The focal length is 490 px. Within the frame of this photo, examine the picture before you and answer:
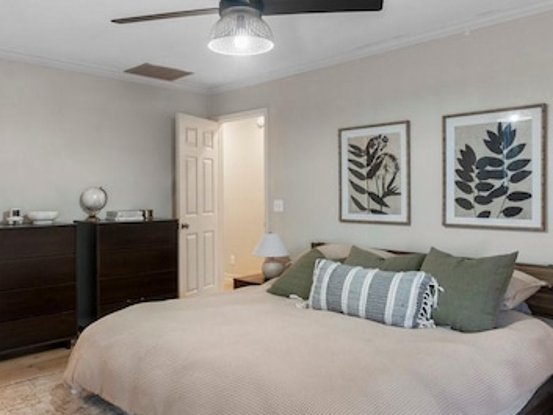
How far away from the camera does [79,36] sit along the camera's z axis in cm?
364

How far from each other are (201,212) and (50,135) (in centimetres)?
176

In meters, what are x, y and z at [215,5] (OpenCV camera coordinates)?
(-0.40, -1.30, 3.08)

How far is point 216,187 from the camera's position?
18.2ft

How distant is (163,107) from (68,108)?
108cm

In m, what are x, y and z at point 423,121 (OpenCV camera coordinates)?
(1.12, -0.67, 3.82)

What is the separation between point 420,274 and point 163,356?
153 cm

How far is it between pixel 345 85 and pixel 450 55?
0.93 metres

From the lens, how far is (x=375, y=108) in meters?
4.11

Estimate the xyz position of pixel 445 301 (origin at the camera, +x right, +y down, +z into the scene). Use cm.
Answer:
(96, 53, 290)

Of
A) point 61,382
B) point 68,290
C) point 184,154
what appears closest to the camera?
point 61,382

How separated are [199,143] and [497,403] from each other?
386 cm

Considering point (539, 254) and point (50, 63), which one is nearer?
point (539, 254)

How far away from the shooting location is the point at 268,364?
2.12 m

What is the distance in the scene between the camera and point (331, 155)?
174 inches

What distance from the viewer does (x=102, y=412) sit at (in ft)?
9.24

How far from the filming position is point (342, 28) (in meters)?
3.61

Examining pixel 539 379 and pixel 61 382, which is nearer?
pixel 539 379

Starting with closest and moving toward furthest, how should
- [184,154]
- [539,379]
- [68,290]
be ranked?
[539,379] → [68,290] → [184,154]

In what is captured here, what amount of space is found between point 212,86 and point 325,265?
296 cm

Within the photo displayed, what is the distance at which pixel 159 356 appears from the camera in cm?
235

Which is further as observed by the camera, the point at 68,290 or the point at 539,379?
the point at 68,290

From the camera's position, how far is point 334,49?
412 centimetres
